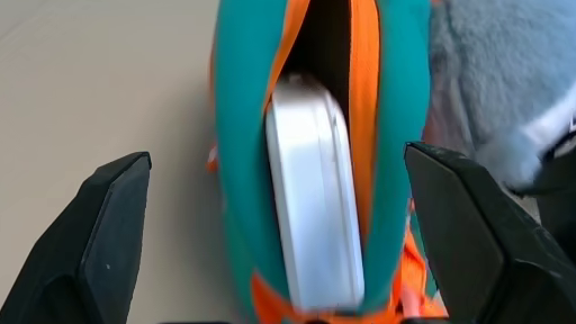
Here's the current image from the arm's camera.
A gripper closing on the white pencil case needs an opening of about 2.9 centimeters.
The maximum extent of the white pencil case is roughly 9.6 centimeters.
